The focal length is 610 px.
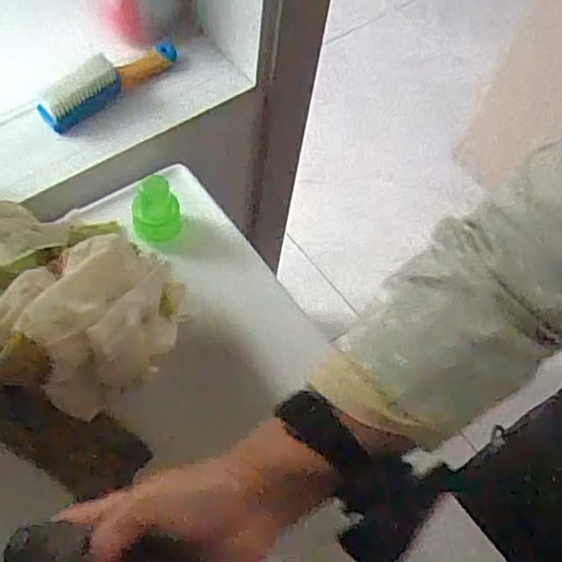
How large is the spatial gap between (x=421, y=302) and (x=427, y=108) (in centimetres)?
160.0

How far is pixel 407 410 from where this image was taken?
1.103 feet

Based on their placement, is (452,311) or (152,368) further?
(152,368)

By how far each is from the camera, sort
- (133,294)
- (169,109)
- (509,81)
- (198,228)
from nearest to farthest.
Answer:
(133,294)
(198,228)
(169,109)
(509,81)

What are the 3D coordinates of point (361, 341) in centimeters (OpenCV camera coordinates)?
(4.4, 3.5, 35.4)

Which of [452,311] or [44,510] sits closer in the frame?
[452,311]

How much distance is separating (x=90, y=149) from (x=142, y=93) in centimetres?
8.3

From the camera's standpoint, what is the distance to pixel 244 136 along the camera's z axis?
2.515 ft

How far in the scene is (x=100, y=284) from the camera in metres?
0.448

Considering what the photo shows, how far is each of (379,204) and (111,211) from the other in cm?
125.5

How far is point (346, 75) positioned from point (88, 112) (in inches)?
49.32

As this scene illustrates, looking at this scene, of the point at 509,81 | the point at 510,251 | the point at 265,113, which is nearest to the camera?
the point at 510,251

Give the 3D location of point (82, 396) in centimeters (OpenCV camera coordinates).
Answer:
(-15.1, 8.7, 44.7)

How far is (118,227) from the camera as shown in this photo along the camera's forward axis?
22.35 inches

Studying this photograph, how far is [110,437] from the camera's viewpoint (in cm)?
52.9

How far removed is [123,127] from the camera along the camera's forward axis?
0.614 metres

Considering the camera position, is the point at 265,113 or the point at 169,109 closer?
the point at 169,109

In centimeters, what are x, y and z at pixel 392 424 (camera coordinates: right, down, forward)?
(5.9, 7.8, 33.5)

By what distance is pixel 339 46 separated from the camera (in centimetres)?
177.9

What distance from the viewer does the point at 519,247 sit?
13.20 inches

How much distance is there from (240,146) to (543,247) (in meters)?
0.509

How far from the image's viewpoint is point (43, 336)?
16.22 inches

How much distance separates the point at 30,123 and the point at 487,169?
51.95 inches
